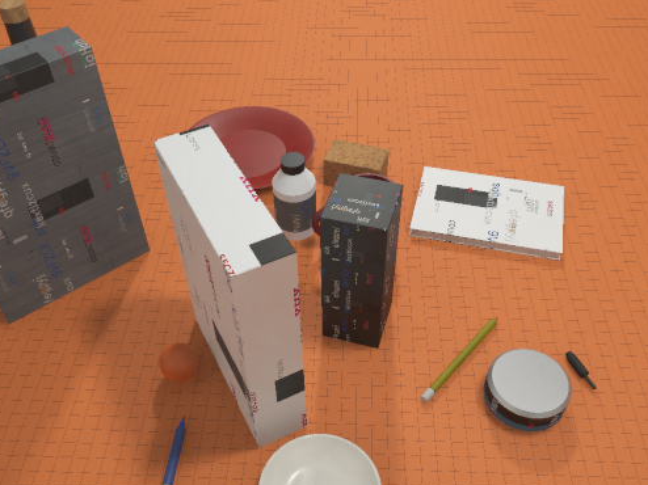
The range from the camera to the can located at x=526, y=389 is 0.692 m.
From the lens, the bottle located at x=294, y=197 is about 0.842 m away.
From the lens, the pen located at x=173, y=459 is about 0.667 m away.
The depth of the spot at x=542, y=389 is 0.692 m.
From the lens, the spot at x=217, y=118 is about 1.066 m away.
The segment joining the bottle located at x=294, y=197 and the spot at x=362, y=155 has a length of 0.152 m.
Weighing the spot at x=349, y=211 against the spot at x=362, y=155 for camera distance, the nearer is the spot at x=349, y=211.
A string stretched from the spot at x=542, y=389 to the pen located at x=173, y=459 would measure 0.380 m.
